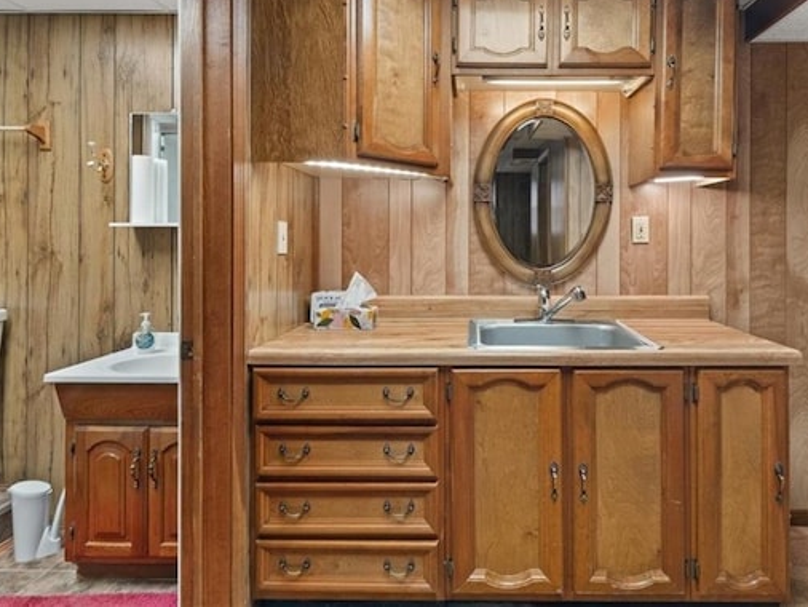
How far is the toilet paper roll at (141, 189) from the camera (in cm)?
246.9
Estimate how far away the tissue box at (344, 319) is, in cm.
229.5
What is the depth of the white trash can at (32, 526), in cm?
227.1
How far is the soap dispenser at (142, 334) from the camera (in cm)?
245.1
